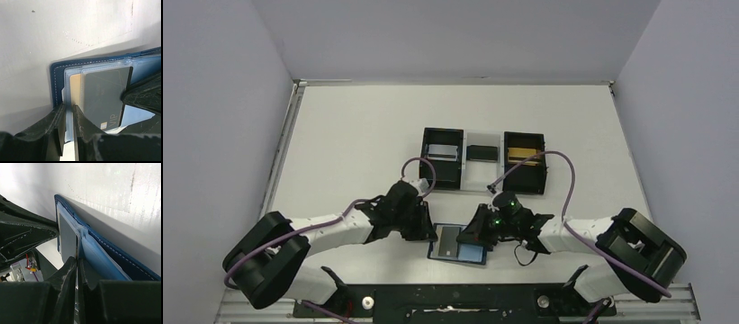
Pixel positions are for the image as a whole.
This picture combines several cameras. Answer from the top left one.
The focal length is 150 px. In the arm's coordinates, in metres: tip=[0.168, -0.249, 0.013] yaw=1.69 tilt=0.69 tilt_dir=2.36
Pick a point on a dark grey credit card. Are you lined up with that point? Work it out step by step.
Dark grey credit card: at (106, 94)
Where the gripper would land, going straight down: (67, 105)
Error right in the picture ≈ 0.043 m
Error up in the picture ≈ 0.005 m
Picture right, in the arm's axes = (cos(yaw), sin(yaw)) = (cos(1.69), sin(1.69)) = (-0.119, 0.993)
Picture up, in the arm's axes = (-sin(yaw), cos(yaw)) = (-0.993, -0.119)
Move = error right * picture right + error up * picture up = 0.043 * (-0.119, 0.993) + 0.005 * (-0.993, -0.119) = (-0.010, 0.042) m
Target = tip + move = (0.168, -0.249) + (-0.010, 0.042) = (0.158, -0.207) m
Length of the move = sqrt((-0.010)^2 + 0.042^2) = 0.043 m
Lined up (within 0.02 m)? 0.043 >= 0.02, so no
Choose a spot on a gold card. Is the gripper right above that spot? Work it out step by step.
Gold card: at (75, 87)
Where the gripper would land, going straight down: (67, 105)
Error right in the picture ≈ 0.007 m
Error up in the picture ≈ 0.020 m
Picture right, in the arm's axes = (cos(yaw), sin(yaw)) = (cos(1.69), sin(1.69)) = (-0.119, 0.993)
Picture up, in the arm's axes = (-sin(yaw), cos(yaw)) = (-0.993, -0.119)
Move = error right * picture right + error up * picture up = 0.007 * (-0.119, 0.993) + 0.020 * (-0.993, -0.119) = (-0.021, 0.005) m
Target = tip + move = (0.168, -0.249) + (-0.021, 0.005) = (0.147, -0.244) m
Length of the move = sqrt((-0.021)^2 + 0.005^2) = 0.022 m
Lined up (within 0.02 m)? 0.022 >= 0.02, so no
